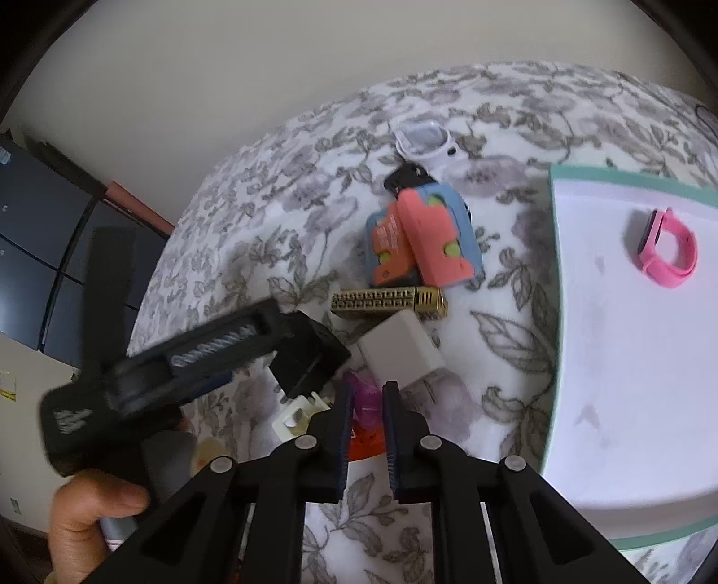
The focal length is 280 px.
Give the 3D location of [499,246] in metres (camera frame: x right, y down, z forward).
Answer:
(0.096, -0.050, 0.175)

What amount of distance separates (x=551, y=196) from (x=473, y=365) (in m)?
0.122

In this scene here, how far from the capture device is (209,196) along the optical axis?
1.838ft

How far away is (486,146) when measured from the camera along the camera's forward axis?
207 millimetres

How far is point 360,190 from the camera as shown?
26.7 centimetres

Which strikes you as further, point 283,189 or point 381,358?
point 283,189

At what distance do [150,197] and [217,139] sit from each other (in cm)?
82.3

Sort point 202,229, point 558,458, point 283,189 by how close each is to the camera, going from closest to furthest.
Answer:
point 558,458 → point 283,189 → point 202,229

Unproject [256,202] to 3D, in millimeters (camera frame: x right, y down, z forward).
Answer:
(-167, -178, 382)

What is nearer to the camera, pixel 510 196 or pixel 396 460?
pixel 396 460

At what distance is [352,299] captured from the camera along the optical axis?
196mm

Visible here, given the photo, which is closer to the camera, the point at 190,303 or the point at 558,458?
the point at 558,458

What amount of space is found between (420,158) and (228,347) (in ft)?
0.738

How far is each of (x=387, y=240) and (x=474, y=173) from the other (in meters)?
0.105

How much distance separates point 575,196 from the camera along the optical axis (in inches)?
5.85

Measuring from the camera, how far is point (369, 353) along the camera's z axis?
0.167m

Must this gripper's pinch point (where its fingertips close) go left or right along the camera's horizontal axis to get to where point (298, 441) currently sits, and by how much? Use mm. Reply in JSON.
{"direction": "left", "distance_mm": 21}

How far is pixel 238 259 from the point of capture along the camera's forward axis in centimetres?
34.1

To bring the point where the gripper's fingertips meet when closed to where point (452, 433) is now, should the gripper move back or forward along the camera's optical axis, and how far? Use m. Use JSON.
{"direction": "forward", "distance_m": 0.021}

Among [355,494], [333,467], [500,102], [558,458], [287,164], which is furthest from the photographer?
[287,164]

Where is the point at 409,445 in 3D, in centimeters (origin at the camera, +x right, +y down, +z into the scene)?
(1.4, 4.0, 7.9)

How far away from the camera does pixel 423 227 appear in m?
0.168

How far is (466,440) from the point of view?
144 mm

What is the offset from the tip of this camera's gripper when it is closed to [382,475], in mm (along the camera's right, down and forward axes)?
(11, 67, 30)

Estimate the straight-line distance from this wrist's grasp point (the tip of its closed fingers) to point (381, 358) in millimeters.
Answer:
36

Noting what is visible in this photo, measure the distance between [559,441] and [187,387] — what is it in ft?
0.607

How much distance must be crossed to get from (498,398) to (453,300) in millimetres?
72
